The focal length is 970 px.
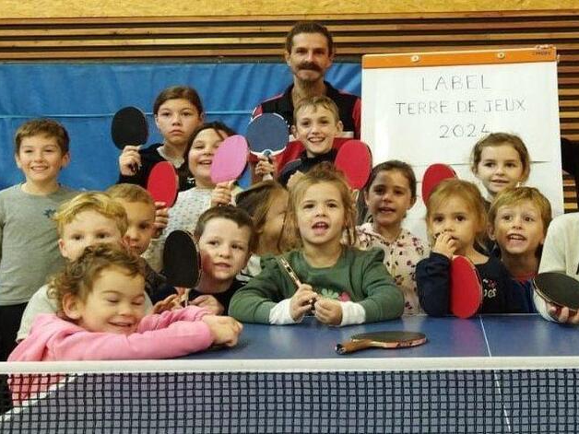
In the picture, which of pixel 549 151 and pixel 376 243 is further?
pixel 549 151

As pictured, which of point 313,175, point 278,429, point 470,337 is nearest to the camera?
point 278,429

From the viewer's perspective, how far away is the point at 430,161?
5.55 meters

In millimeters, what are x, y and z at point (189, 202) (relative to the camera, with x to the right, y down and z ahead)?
(-503, -74, 4921)

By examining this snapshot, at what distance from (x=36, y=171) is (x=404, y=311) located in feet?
6.30

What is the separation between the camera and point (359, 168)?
4587 mm

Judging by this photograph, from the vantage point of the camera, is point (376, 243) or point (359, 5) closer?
point (376, 243)

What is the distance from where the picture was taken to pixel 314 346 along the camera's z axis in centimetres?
320

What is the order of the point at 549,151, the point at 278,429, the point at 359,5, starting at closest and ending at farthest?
1. the point at 278,429
2. the point at 549,151
3. the point at 359,5

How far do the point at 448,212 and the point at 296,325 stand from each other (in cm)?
90

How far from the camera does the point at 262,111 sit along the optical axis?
577 centimetres

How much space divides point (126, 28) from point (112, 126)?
2.48 m

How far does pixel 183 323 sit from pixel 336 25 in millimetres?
4970

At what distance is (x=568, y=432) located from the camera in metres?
2.27

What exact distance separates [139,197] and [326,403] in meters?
1.99

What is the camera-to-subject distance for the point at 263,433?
2.35 meters

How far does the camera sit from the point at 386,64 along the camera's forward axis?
226 inches

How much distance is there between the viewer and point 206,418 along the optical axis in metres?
2.44

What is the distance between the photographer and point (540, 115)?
17.9 feet

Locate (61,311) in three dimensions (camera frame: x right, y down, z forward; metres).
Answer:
(-0.77, 0.32, 3.30)

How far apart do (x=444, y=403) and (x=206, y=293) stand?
168 cm

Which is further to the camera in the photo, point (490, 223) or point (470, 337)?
point (490, 223)

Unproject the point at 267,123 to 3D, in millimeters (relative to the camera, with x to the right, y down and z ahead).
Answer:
(-114, -491, 5125)
